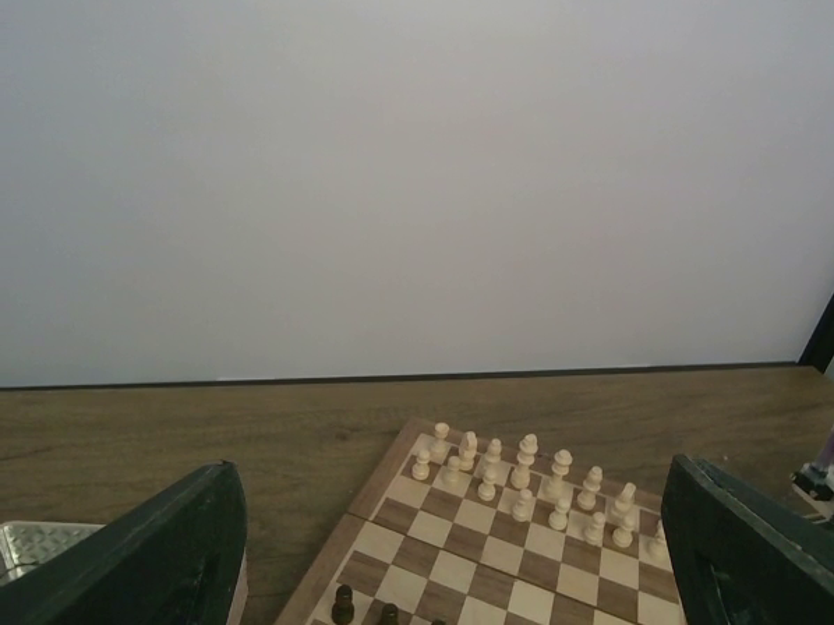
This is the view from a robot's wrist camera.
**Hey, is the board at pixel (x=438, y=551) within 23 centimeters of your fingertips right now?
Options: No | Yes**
No

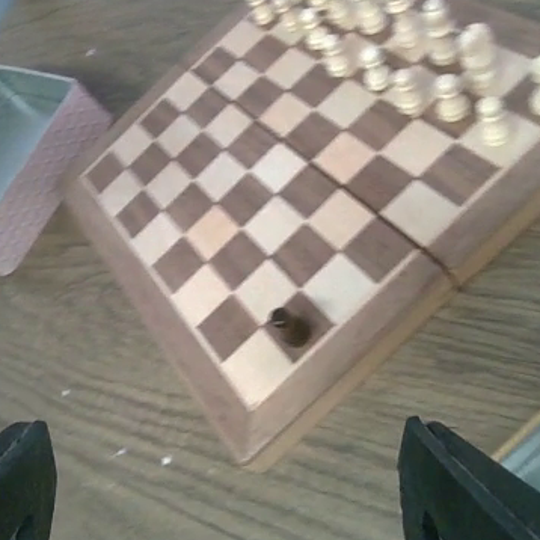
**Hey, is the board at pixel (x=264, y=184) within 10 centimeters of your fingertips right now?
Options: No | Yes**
No

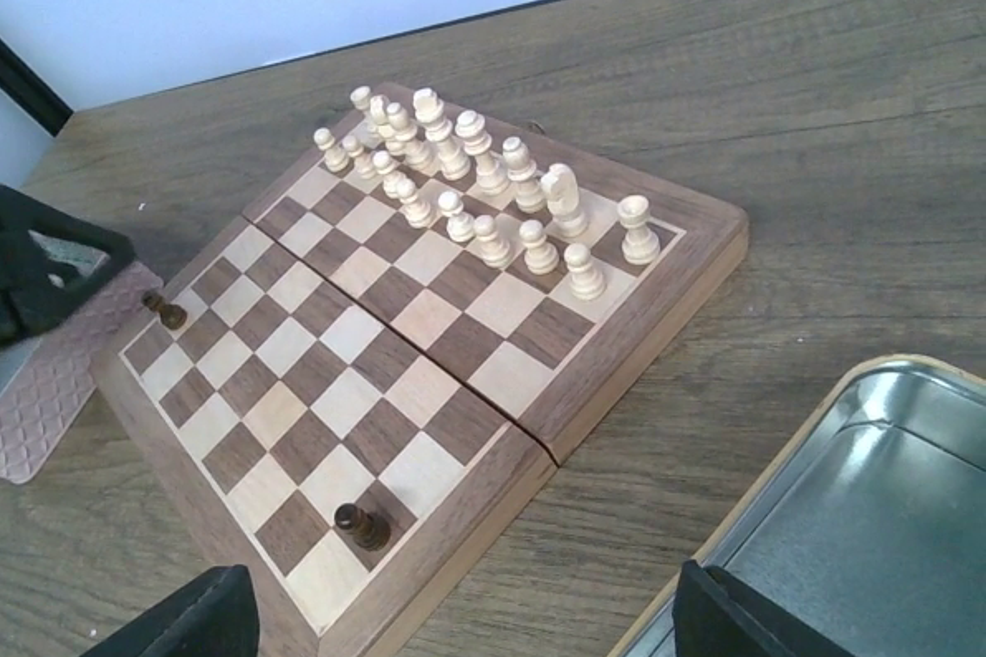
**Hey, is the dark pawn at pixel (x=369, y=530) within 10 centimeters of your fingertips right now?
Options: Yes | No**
No

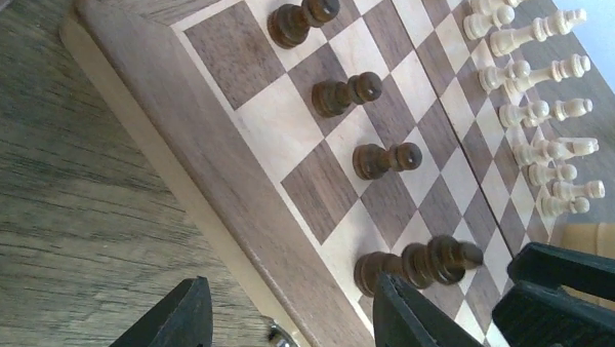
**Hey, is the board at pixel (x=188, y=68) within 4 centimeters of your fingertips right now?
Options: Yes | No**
No

